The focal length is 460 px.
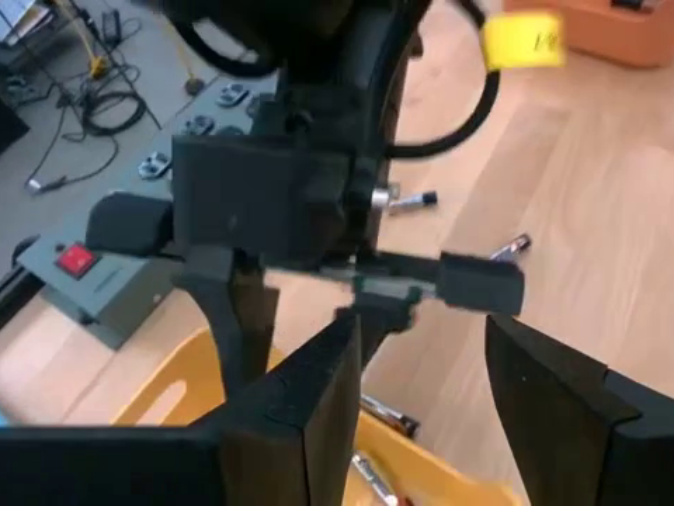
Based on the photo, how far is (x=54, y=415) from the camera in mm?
344

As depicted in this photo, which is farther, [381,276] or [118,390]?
[118,390]

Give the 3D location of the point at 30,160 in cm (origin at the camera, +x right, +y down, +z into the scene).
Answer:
(-129.3, -39.0, 205.2)

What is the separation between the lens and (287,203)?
0.457 ft

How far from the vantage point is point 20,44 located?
8.097 ft

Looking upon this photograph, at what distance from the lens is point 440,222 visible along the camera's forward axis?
365mm

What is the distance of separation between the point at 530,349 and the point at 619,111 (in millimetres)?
407

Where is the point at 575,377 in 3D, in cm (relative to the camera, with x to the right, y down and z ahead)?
(3.8, 2.0, 6.9)

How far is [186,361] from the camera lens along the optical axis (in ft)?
0.854

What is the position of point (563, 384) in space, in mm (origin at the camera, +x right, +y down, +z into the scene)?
(35, 20, 66)

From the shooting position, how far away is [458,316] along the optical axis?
1.030ft

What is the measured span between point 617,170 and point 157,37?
2626 millimetres

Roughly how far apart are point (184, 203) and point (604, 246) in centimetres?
29.8

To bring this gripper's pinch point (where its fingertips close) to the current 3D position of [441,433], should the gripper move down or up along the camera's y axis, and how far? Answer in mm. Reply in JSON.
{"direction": "down", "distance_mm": 91}

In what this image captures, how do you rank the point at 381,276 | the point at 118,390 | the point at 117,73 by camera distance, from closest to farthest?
the point at 381,276 < the point at 118,390 < the point at 117,73

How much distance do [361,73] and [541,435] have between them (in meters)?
0.150

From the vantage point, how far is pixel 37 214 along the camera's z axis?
1.838 meters

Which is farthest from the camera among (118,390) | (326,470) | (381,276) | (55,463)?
(118,390)

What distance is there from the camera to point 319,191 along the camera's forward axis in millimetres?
139

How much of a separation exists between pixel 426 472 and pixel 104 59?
272.7cm

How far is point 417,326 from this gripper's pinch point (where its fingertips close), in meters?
0.215

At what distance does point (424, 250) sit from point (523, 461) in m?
0.277

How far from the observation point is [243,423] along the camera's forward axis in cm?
6.0

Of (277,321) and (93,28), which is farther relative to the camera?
(93,28)

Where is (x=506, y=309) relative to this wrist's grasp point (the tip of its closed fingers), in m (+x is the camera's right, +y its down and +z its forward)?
(0.042, 0.001, 0.055)

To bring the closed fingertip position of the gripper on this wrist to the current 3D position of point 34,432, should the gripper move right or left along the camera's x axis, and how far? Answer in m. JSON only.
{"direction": "left", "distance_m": 0.045}
